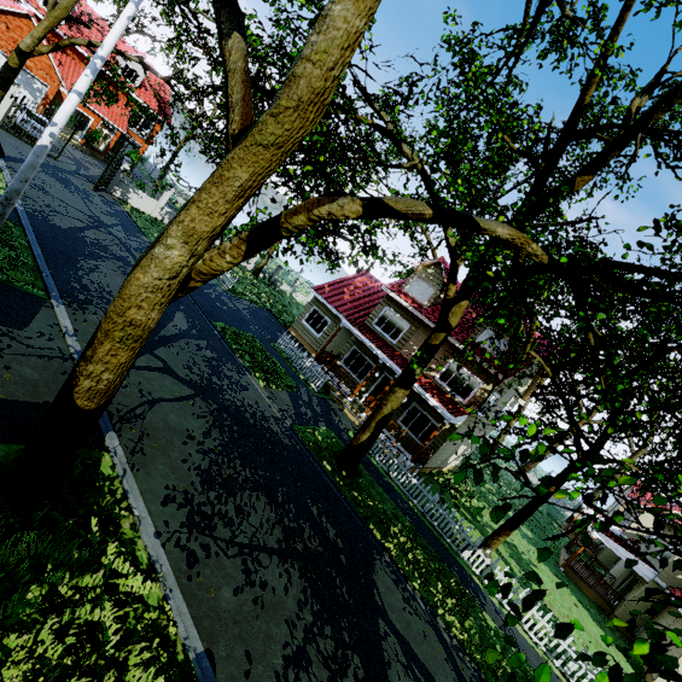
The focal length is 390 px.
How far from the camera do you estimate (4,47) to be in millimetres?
23784

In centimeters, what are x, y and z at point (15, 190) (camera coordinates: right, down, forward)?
(-857, -398, 999)

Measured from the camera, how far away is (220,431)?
1046 cm

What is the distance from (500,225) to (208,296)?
17.8m

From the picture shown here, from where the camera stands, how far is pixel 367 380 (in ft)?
72.2

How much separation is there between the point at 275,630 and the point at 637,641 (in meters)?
5.61

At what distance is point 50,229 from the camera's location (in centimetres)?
1384

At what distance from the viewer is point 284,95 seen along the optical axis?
393 cm

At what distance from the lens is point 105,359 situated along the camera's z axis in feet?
14.9

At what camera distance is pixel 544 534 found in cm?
2862

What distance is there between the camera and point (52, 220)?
14.7 meters

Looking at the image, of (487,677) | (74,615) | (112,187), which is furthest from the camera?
(112,187)

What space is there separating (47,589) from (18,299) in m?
7.23

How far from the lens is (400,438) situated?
18368 millimetres

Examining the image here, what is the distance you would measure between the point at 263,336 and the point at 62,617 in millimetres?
17204

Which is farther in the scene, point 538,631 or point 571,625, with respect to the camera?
point 538,631

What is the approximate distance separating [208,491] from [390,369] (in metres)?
14.5

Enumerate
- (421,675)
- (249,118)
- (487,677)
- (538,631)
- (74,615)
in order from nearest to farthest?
(249,118), (74,615), (421,675), (487,677), (538,631)

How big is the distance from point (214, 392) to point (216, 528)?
5230 mm

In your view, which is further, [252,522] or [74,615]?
[252,522]

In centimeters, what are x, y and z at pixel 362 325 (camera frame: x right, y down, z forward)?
(123, -93, 2223)

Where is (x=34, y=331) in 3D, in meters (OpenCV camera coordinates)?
(-6.88, -0.23, 8.56)
